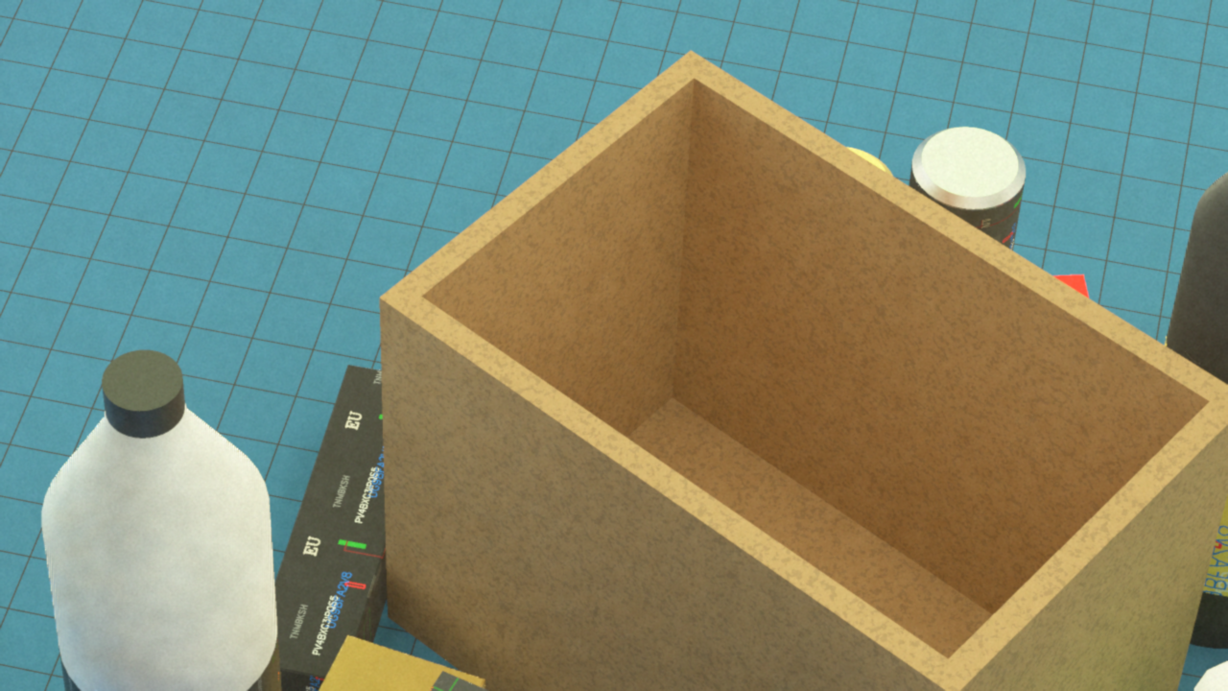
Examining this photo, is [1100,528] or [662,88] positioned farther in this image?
[662,88]

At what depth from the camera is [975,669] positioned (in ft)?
4.49

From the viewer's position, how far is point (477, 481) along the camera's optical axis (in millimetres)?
1517

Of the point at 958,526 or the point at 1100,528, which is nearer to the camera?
the point at 1100,528

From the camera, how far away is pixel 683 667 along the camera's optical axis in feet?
4.88

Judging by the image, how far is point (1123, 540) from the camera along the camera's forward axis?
4.677 feet

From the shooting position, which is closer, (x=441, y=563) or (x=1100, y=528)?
(x=1100, y=528)

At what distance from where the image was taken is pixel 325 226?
180.9 cm

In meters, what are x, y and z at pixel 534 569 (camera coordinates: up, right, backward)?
(-0.095, -0.034, -1.527)

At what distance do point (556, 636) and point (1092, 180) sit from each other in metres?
0.46

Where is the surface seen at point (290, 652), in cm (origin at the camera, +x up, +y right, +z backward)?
(-13.6, -14.3, -158.5)

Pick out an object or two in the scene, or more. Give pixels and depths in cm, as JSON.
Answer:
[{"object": "bottle", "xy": [160, 547], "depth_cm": 135.3}]

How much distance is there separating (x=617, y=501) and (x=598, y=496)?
11 millimetres

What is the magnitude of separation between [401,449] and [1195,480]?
1.116 feet

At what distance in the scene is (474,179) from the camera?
6.016 feet

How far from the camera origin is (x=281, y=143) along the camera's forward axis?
1.85 metres

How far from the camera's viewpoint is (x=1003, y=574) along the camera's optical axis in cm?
163.3

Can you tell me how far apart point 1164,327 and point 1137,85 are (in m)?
0.17
